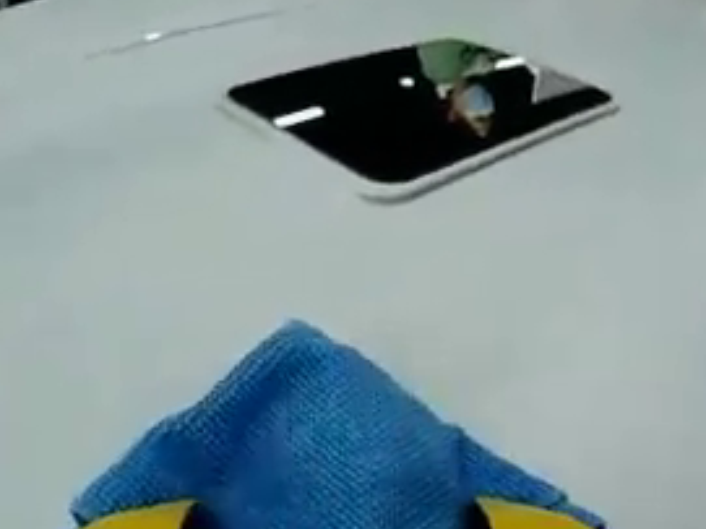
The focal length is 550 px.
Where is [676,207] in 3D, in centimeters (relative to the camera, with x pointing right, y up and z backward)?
(16.7, 2.9, -24.9)

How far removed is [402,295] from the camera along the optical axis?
0.195 meters

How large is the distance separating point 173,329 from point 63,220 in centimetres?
10.1

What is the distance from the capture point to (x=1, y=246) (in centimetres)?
21.8

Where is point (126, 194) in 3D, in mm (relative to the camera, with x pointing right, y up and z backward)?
(-109, 34, -250)

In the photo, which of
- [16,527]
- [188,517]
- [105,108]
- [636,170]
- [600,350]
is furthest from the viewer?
[105,108]

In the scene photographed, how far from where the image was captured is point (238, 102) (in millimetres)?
321

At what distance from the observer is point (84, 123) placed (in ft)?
1.054

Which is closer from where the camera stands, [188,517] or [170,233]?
[188,517]

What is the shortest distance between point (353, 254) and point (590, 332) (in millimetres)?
94

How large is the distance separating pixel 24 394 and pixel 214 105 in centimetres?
23.2

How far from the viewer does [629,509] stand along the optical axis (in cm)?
12.7

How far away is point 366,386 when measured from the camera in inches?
4.99

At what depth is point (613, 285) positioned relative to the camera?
0.657 feet

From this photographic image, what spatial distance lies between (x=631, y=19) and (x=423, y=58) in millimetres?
457

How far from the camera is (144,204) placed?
0.794ft

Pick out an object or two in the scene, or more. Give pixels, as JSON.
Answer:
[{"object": "mirror", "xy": [418, 110]}]

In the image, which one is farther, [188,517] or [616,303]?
[616,303]
